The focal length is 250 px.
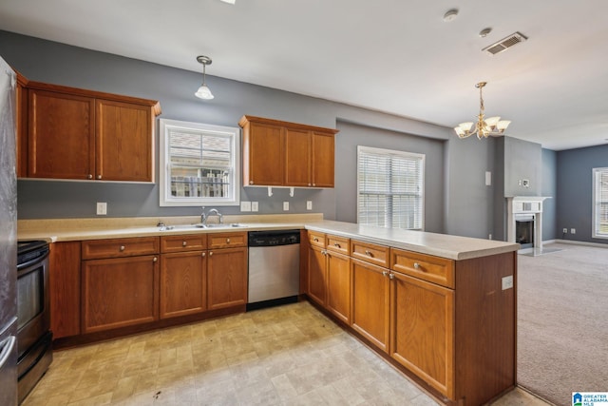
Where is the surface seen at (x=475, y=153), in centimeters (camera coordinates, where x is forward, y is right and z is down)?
(591, 398, -115)

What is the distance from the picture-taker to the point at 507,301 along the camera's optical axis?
1.67m

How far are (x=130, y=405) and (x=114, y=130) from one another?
2322mm

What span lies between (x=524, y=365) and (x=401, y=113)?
13.0 ft

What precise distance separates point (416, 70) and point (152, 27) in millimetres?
2889

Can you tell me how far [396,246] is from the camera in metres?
1.82

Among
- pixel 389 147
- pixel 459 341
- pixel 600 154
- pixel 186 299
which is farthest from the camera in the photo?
pixel 600 154

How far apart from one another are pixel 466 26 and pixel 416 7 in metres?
0.59

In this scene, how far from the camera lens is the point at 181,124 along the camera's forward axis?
3068 mm

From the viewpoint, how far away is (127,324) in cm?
232

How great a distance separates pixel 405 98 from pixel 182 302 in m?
4.08

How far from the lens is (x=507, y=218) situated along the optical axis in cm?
609

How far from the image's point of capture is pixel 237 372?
1.88 meters

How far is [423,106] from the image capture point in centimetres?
427

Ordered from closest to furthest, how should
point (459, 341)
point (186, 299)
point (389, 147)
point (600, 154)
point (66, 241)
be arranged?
point (459, 341)
point (66, 241)
point (186, 299)
point (389, 147)
point (600, 154)

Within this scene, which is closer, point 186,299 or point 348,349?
point 348,349

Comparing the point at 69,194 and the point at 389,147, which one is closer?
the point at 69,194

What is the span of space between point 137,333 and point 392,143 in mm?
4801

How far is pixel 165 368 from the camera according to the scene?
1.92m

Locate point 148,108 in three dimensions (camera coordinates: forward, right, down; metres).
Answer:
(2.65, -1.62, -0.98)

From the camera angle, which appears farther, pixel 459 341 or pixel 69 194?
pixel 69 194

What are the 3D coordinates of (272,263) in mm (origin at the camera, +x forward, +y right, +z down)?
(2930, -366, 699)

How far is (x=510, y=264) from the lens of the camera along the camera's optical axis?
1.69 metres
